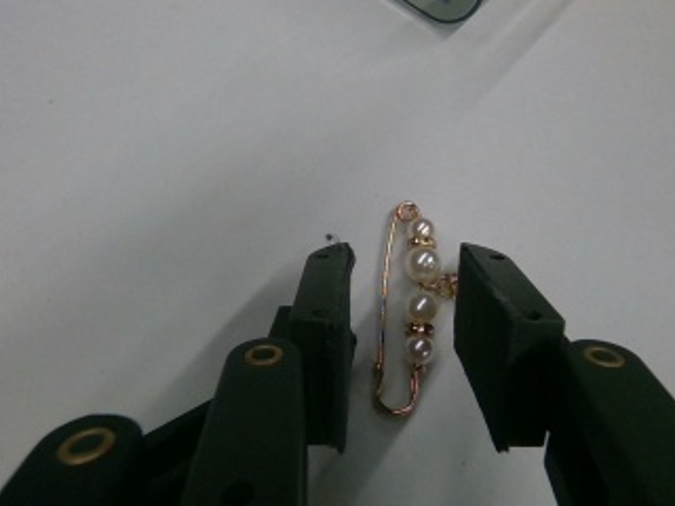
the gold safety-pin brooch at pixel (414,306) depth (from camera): 11.8 centimetres
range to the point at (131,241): 12.6 centimetres
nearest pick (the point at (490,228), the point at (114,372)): the point at (114,372)
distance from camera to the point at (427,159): 14.2 centimetres
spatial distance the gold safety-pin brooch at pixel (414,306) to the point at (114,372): 7.5 centimetres
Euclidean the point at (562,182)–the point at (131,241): 13.0 centimetres
